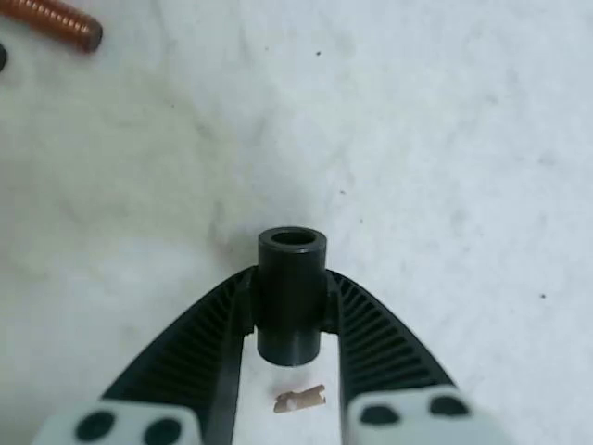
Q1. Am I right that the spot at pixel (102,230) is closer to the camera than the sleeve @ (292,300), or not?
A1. No

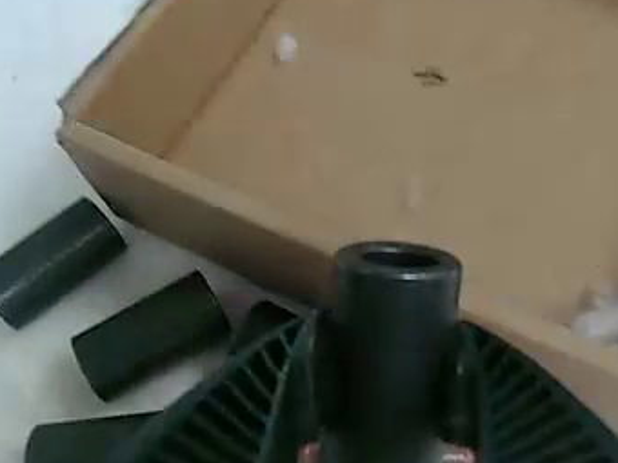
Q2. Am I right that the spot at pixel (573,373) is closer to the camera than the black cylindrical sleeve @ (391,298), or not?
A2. No

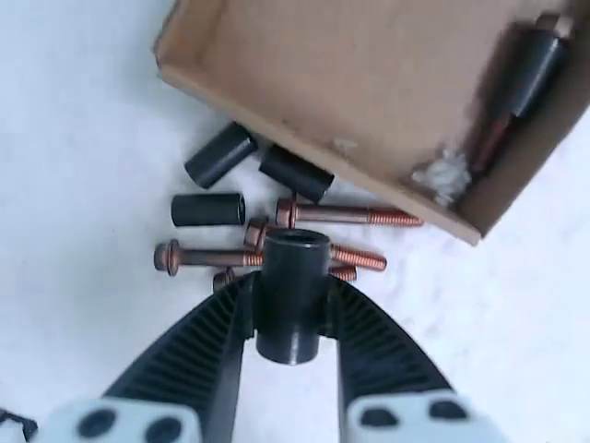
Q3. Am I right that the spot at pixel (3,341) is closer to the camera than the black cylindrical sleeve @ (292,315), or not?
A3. No

